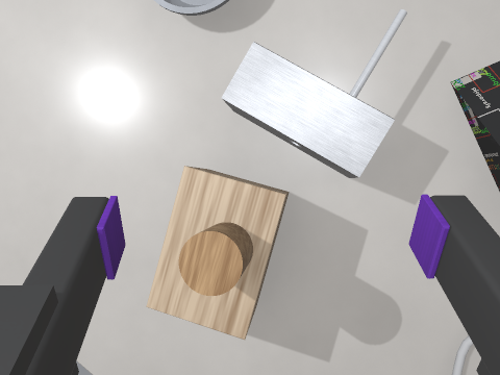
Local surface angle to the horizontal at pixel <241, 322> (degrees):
0
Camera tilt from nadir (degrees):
6
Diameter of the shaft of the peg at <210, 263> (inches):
1.3
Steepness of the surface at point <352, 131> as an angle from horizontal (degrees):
0
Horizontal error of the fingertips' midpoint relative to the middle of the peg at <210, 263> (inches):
1.9
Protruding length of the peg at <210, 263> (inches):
2.1
